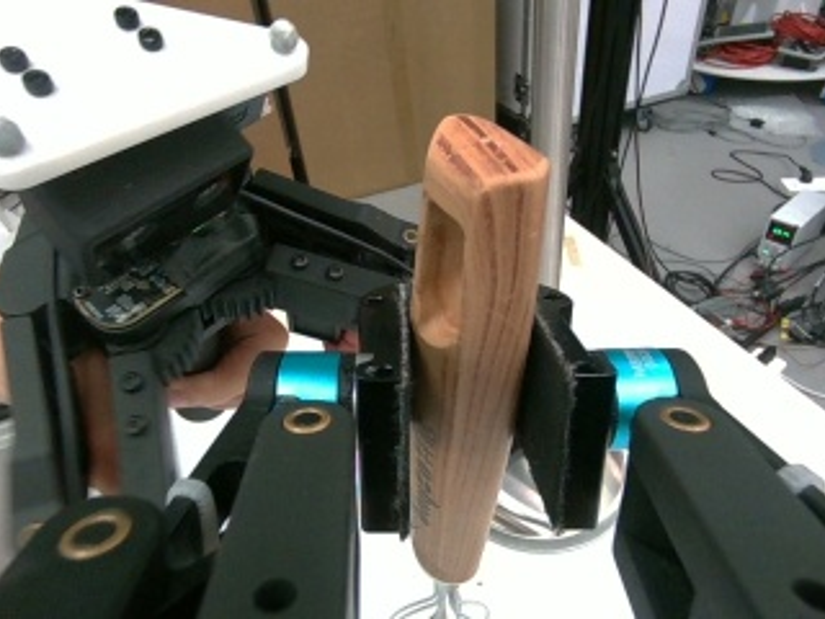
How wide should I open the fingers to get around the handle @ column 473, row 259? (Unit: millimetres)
Roughly 17 millimetres

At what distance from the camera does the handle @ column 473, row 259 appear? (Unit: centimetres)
Roughly 7.6 centimetres

